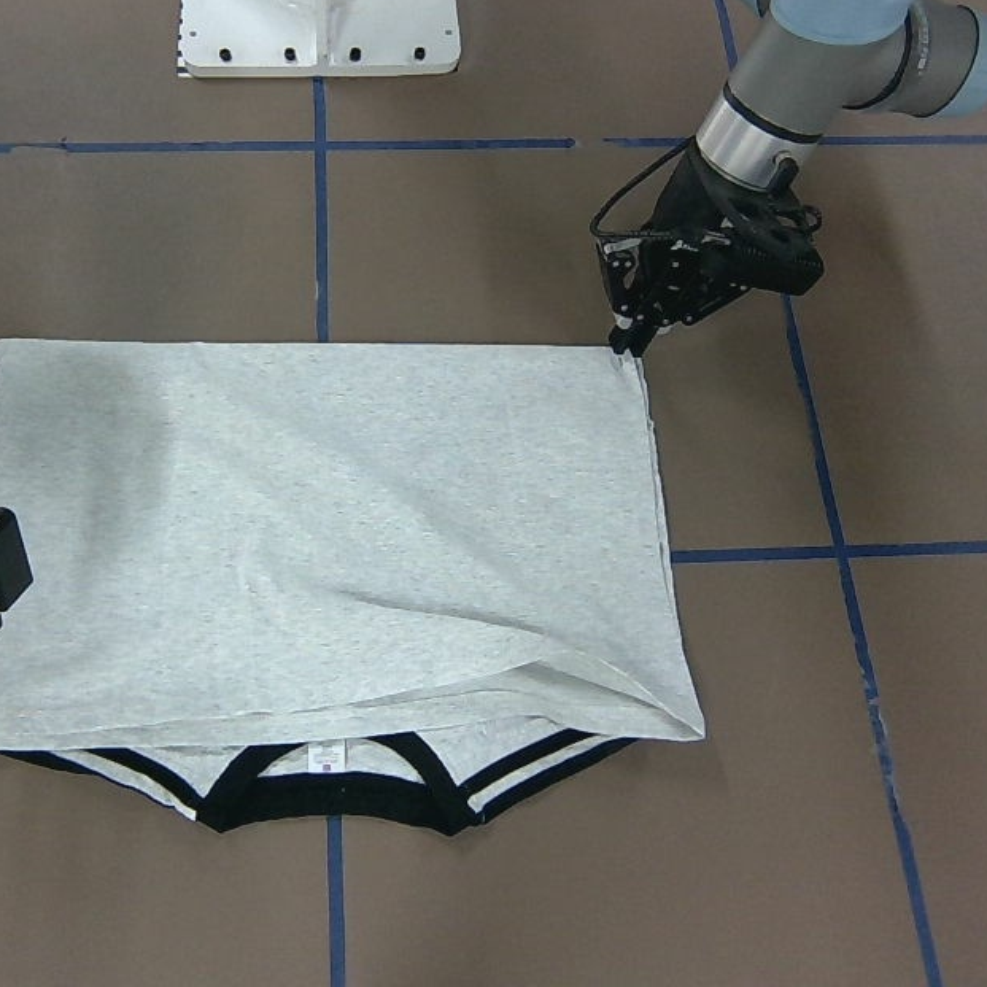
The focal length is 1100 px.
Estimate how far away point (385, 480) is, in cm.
84.4
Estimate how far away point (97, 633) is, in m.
0.796
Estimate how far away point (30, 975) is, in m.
0.713
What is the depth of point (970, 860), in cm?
76.1
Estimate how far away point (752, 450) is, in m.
0.889
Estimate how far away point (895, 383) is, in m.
0.923
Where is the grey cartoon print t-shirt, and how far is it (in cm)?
(274, 584), 80.9 cm
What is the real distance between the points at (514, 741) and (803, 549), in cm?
27.7
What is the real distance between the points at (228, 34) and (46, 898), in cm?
74.4
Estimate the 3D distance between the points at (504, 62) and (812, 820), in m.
0.712
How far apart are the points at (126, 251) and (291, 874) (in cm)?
52.1
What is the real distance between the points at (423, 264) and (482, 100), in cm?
18.9
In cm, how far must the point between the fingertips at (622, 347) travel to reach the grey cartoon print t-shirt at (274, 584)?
34.5
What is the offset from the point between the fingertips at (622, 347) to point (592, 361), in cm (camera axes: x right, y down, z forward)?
-2.6, 1.2, -0.6
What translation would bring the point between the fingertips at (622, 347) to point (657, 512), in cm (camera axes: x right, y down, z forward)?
1.4, 13.1, -6.4
